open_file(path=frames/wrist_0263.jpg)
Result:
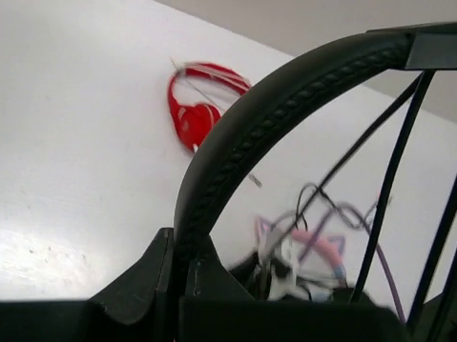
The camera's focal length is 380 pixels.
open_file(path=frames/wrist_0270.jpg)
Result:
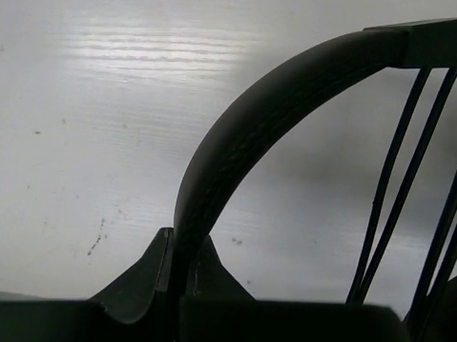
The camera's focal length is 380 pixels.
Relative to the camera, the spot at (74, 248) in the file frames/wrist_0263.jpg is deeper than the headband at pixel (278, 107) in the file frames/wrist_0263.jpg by 17.7 in.
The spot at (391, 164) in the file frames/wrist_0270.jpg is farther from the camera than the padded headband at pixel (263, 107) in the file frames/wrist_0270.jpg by 7.4 in.
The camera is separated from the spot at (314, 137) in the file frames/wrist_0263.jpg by 30.9 in.
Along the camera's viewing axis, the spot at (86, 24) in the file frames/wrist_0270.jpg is 11.0 in out.
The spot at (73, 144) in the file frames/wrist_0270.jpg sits 11.9 in from the camera.
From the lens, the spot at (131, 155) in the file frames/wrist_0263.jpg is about 25.0 in away.
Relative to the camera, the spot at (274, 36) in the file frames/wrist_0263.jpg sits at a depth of 31.5 in.
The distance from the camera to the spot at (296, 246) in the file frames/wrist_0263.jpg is 26.8 in.
